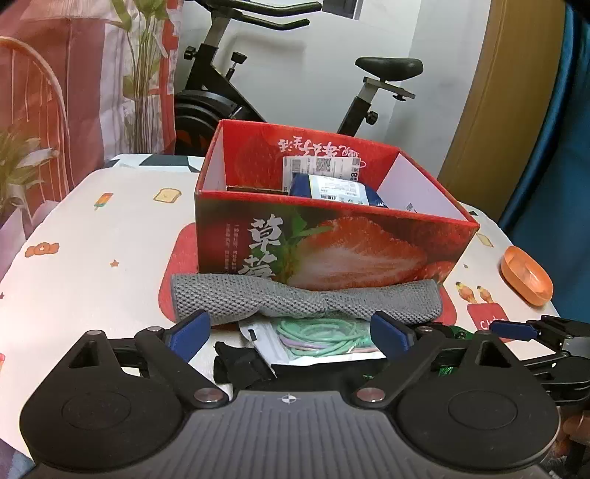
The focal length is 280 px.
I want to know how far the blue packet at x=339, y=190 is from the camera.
about 41.0 cm
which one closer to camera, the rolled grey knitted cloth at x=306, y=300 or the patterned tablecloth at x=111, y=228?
the rolled grey knitted cloth
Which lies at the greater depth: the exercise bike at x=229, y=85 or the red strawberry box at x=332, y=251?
the exercise bike
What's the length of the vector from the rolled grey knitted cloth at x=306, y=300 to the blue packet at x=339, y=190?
about 21.6 cm
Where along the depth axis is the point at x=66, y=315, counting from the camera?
about 22.0 cm
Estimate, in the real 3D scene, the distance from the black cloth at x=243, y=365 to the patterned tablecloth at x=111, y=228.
about 28.6 cm
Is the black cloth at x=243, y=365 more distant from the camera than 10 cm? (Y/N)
Y
